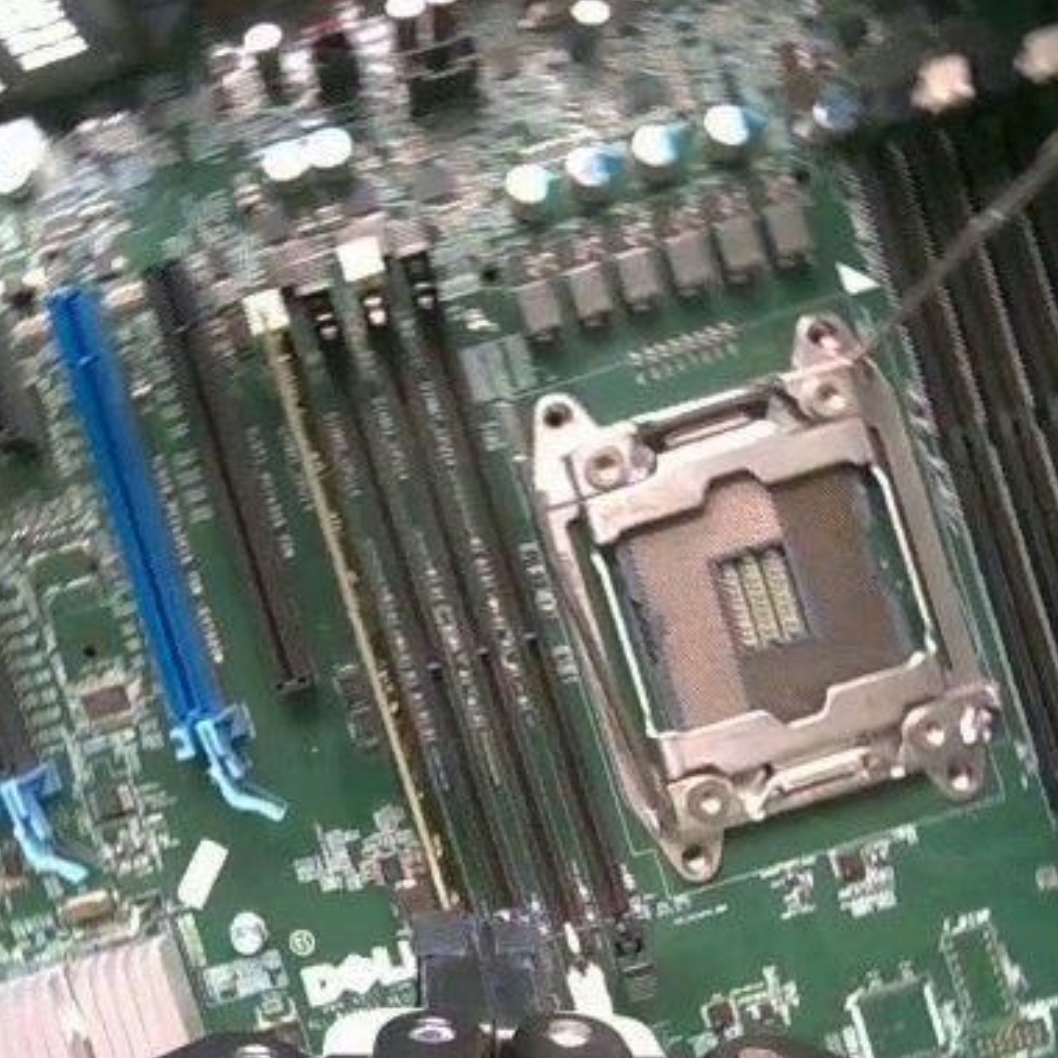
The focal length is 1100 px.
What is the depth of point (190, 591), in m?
0.228
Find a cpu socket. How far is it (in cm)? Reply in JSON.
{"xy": [755, 574], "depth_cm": 22.3}
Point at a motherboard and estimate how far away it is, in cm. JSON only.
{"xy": [341, 491], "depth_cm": 22.6}
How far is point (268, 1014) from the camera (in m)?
0.229
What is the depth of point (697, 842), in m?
0.224
